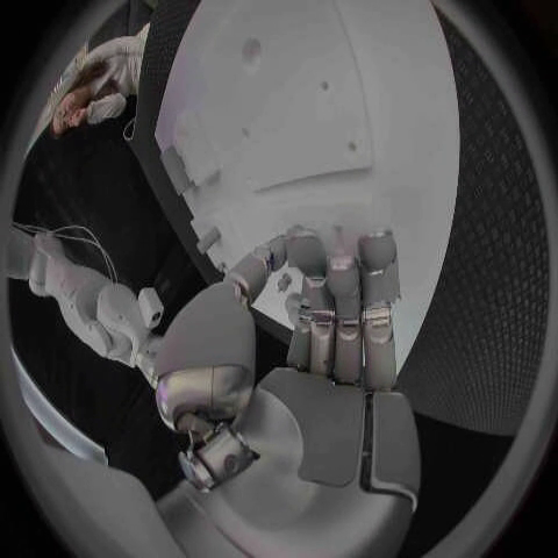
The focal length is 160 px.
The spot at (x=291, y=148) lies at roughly 4 in from the camera.
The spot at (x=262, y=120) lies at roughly 4 in from the camera.
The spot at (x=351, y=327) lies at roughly 3 in from the camera.
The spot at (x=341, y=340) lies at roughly 3 in from the camera.
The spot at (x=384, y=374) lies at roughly 3 in from the camera.
